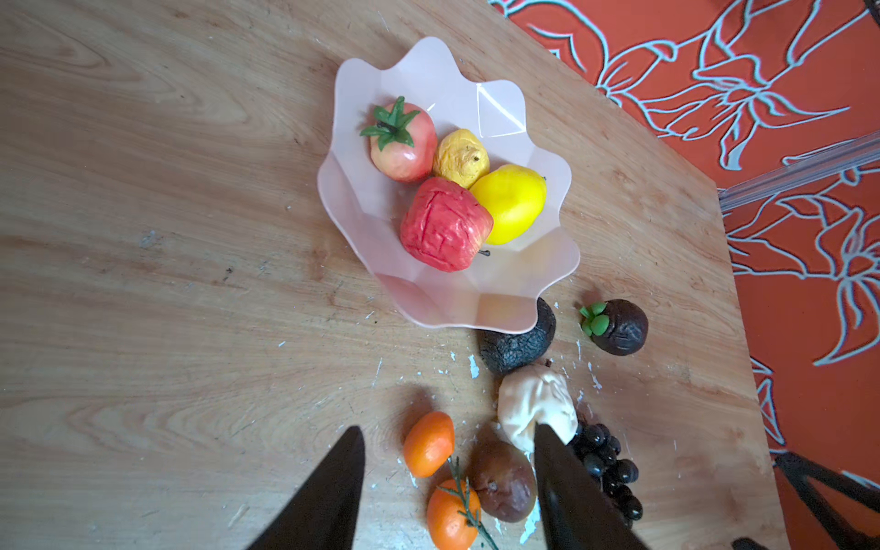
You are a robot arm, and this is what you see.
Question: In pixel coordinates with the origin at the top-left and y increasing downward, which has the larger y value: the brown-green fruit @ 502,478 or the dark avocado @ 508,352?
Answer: the brown-green fruit

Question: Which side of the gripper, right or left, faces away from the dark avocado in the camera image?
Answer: left

